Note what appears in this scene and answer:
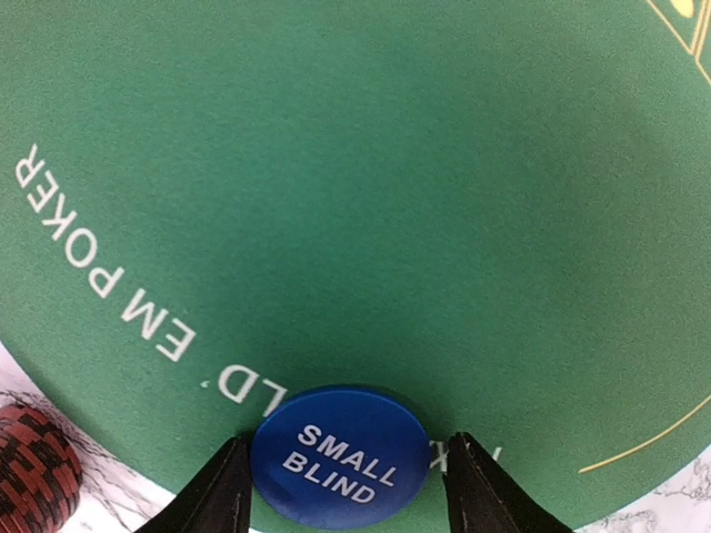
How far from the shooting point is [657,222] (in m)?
0.091

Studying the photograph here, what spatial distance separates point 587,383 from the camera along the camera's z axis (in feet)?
0.319

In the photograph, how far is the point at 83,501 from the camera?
9.6cm

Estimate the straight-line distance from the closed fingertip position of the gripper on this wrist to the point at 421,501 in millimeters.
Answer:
30

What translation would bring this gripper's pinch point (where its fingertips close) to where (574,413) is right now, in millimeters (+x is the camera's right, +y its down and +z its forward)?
(70, -5, 5)

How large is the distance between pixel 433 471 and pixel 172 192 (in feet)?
0.333

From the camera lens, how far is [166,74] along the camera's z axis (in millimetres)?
76

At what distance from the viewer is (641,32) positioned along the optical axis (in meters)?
0.081

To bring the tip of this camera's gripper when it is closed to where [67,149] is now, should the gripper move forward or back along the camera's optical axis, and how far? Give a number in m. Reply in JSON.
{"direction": "back", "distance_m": 0.017}

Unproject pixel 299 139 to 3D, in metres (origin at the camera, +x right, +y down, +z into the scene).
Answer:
(-0.010, -0.027, 0.081)

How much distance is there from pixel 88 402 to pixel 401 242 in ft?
0.319

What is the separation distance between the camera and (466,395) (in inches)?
3.70

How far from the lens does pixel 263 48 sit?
77 mm

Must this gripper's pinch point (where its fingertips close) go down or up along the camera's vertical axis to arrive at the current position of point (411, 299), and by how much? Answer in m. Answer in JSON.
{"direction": "up", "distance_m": 0.043}

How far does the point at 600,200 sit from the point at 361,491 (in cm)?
10.2

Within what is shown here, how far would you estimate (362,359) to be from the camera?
9.0 cm

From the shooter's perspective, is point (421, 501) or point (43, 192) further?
point (421, 501)

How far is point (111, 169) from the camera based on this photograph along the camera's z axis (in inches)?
3.10

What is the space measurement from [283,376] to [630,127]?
11.9 cm

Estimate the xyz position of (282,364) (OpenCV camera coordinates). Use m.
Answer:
(-0.015, 0.024, 0.089)

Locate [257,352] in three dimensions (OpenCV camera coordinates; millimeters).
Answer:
(-21, 21, 88)

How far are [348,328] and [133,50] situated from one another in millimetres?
87

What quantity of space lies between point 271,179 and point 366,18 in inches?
1.75
